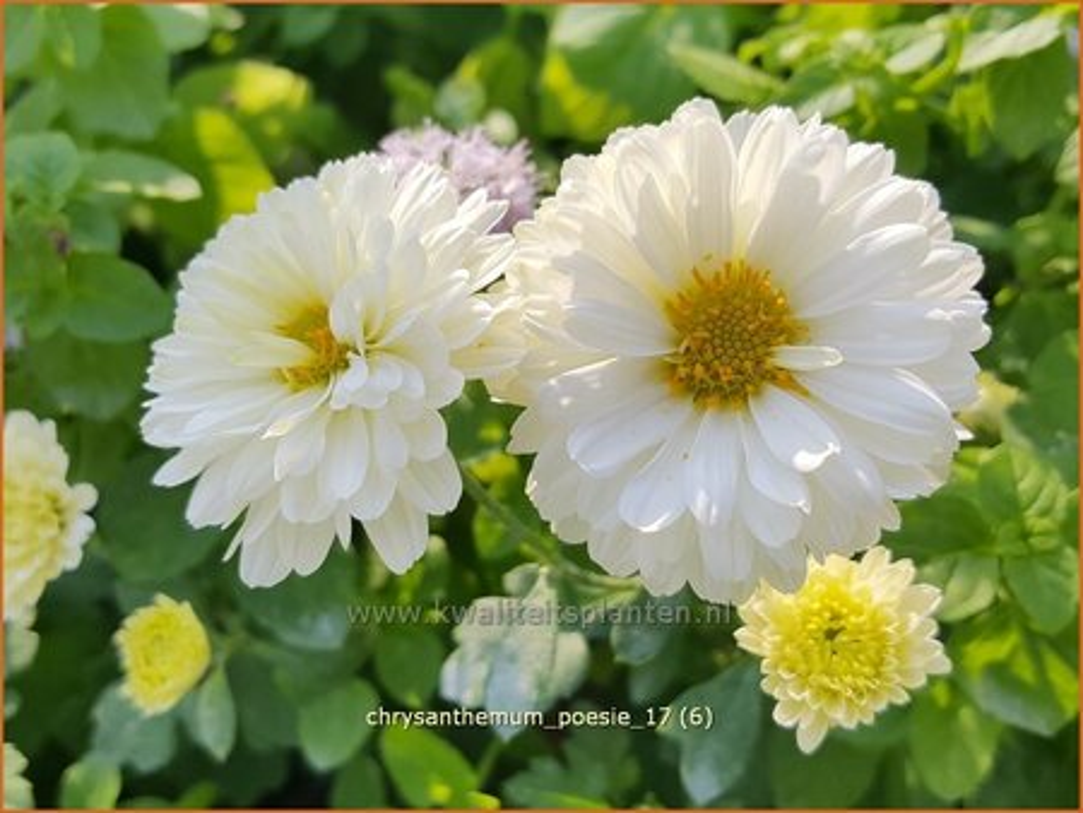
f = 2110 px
Operator: Would the green leaf at (513, 655) make it through a 50 mm-wide passage?
Robot: yep
Operator: Give your best guess for how wide the white petal at (658, 487) is. A rough figure will do. Tell me briefly.
Robot: Approximately 6 mm.
Operator: Check whether the width of the white chrysanthemum flower at (740, 347) is under 28 mm.
Robot: nope
